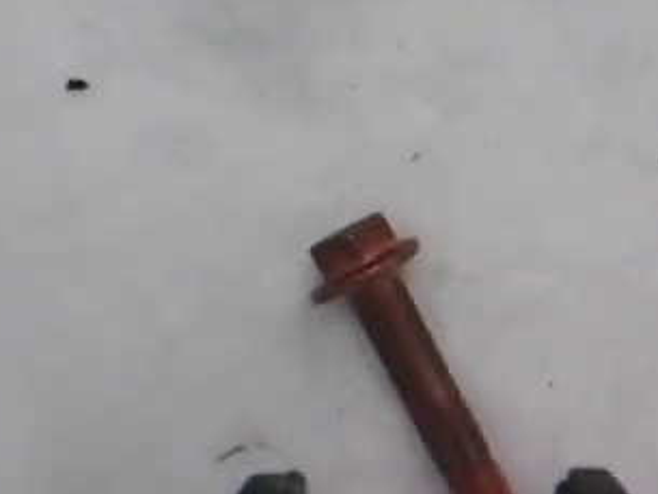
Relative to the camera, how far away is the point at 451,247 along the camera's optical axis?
0.193 metres

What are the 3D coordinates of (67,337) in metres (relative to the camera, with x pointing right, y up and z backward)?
(-0.048, -0.017, -0.203)

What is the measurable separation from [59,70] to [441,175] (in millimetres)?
73

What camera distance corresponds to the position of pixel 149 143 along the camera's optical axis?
199 millimetres

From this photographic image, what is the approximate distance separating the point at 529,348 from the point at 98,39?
9.7cm

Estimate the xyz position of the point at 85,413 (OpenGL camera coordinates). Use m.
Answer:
(-0.045, -0.031, -0.204)

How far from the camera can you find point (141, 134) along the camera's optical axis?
0.199 metres

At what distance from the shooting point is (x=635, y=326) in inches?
7.48

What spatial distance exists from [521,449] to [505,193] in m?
0.047

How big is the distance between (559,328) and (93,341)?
86 millimetres

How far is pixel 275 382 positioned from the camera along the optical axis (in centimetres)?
19.9

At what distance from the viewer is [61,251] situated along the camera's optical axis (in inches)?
7.96

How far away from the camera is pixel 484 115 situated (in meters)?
0.190

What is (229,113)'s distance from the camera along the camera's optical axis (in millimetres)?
196

